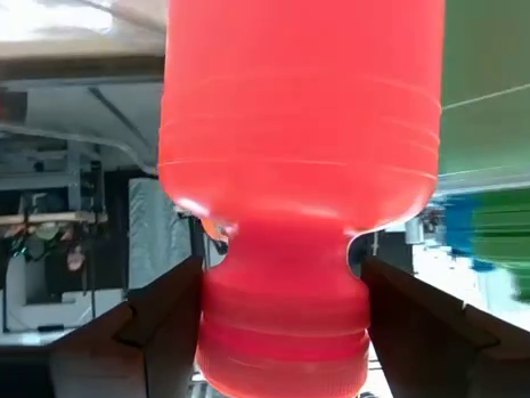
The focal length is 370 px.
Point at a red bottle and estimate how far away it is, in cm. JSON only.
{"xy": [303, 107], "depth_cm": 7.7}
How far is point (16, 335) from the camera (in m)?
3.620
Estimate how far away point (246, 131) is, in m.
0.079
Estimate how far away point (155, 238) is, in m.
4.649
